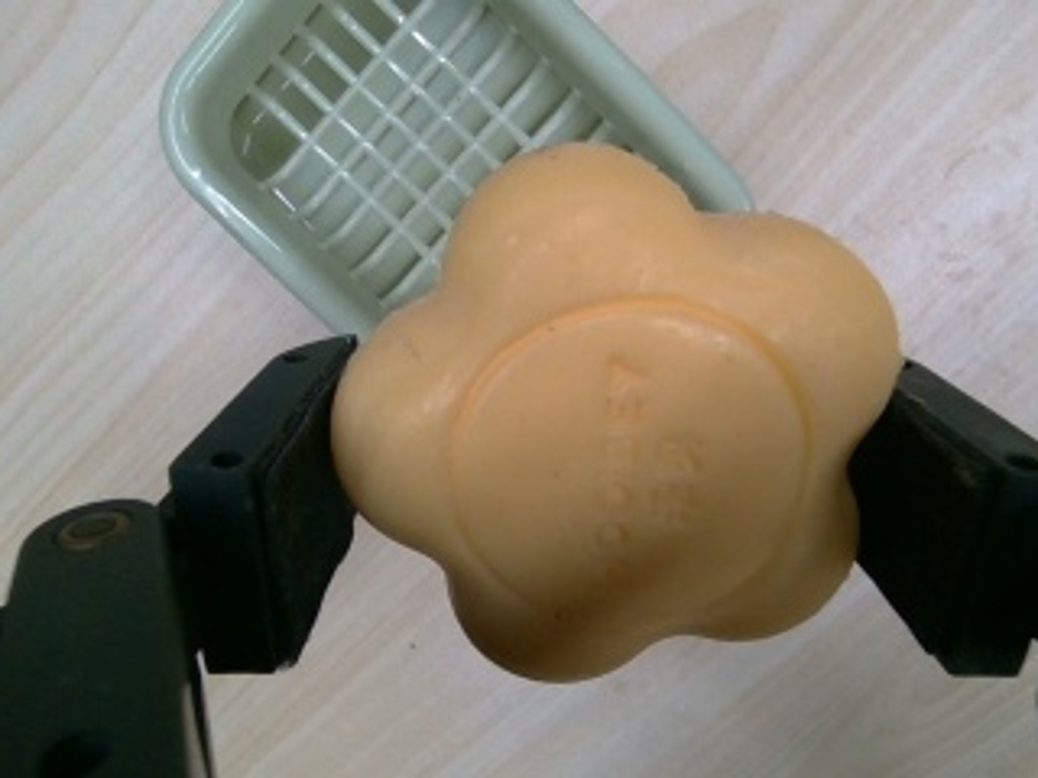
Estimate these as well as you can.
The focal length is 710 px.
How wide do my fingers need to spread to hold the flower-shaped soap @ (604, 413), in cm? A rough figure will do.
6 cm, roughly.
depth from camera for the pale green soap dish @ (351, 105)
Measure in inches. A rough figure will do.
The camera is 7 in from the pale green soap dish @ (351, 105).
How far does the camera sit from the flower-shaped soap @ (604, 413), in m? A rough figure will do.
Its depth is about 0.07 m.
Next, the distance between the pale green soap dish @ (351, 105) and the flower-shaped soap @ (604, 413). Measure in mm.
Straight line: 129 mm.
